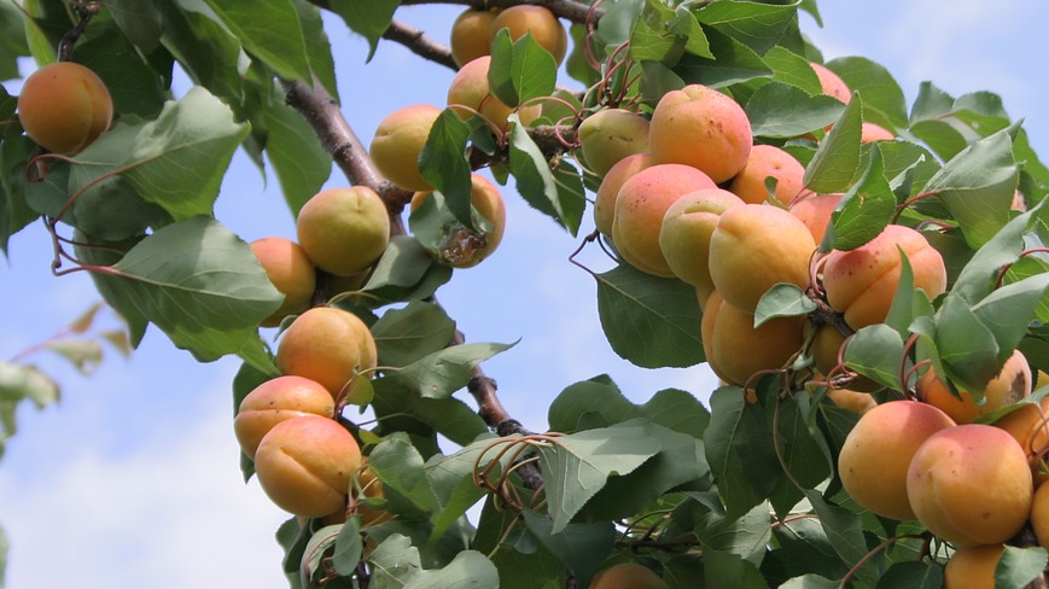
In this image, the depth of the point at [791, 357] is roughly 89.8 cm.
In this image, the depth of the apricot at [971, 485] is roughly 77.2 cm.
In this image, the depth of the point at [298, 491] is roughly 100.5 cm.
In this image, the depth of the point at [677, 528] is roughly 102.4 cm.
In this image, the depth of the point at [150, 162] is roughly 102.2 cm.
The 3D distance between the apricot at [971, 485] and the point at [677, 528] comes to 27.9 cm.
